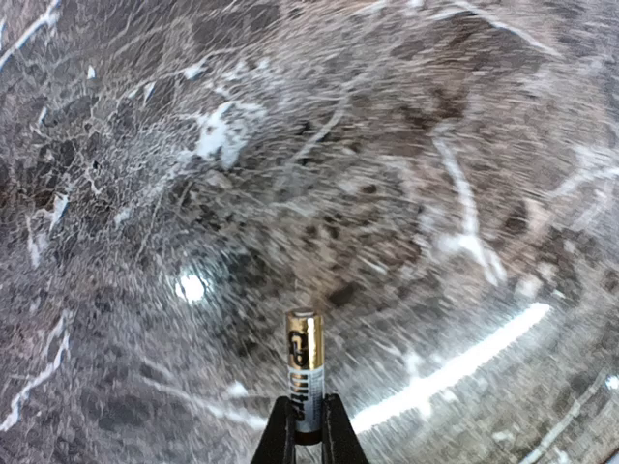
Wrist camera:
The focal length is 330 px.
1. Depth of the spot at pixel (407, 281) from the viewer? Roughly is fine.
approximately 133 mm
2. what depth is the spot at pixel (39, 406) at
Roughly is fine.
approximately 137 mm
3. Distance of the spot at pixel (498, 343) from the lens? Roughly is fine.
approximately 133 mm
4. Estimate the distance that separates the spot at pixel (39, 406) and the spot at pixel (498, 343). Roughly is fine.
approximately 258 mm
5. From this vantage point, how far off is the spot at pixel (415, 139)? Roughly is fine.
approximately 133 mm
6. If I'm looking through this camera, how far away is the spot at pixel (66, 306)? Roughly is fine.
approximately 136 mm
7. how far away is the spot at pixel (368, 199) from the camera in this shot
Roughly is fine.
approximately 133 mm
